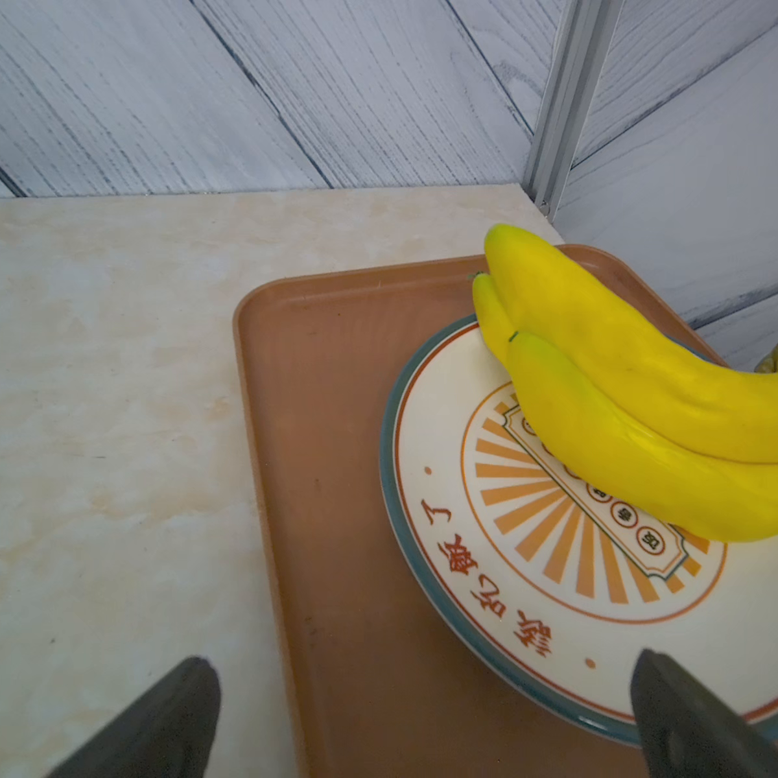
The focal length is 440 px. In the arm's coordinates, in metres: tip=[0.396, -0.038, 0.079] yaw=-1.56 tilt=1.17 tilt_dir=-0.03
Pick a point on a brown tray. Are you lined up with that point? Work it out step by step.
Brown tray: at (399, 706)
Going straight down, the gripper lands at: (412, 704)
Offset right in the image ≈ -0.004 m
Offset up in the image ≈ -0.001 m
Image right, in the arm's axes = (cos(yaw), sin(yaw)) = (cos(-1.56), sin(-1.56)) = (0.011, -1.000)
Image up, in the arm's axes = (-sin(yaw), cos(yaw)) = (1.000, 0.011)
Move = offset right × image right + offset up × image up = -0.004 × (0.011, -1.000) + (-0.001) × (1.000, 0.011) = (-0.001, 0.004) m
New position = tip + move = (0.396, -0.038) + (-0.001, 0.004) = (0.395, -0.034) m
Distance to move = √((-0.001)² + 0.004²) = 0.004 m
Lined up (within 0.02 m)? 0.004 < 0.02, so yes
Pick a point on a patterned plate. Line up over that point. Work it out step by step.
Patterned plate: at (559, 579)
Going straight down, the gripper lands at: (412, 704)
Offset right in the image ≈ 0.054 m
Offset up in the image ≈ 0.037 m
Image right, in the arm's axes = (cos(yaw), sin(yaw)) = (cos(-1.56), sin(-1.56)) = (0.011, -1.000)
Image up, in the arm's axes = (-sin(yaw), cos(yaw)) = (1.000, 0.011)
Move = offset right × image right + offset up × image up = 0.054 × (0.011, -1.000) + 0.037 × (1.000, 0.011) = (0.038, -0.054) m
New position = tip + move = (0.396, -0.038) + (0.038, -0.054) = (0.434, -0.092) m
Distance to move = √(0.038² + (-0.054)²) = 0.066 m
Lined up before the move (within 0.02 m)? 0.066 ≥ 0.02, so no
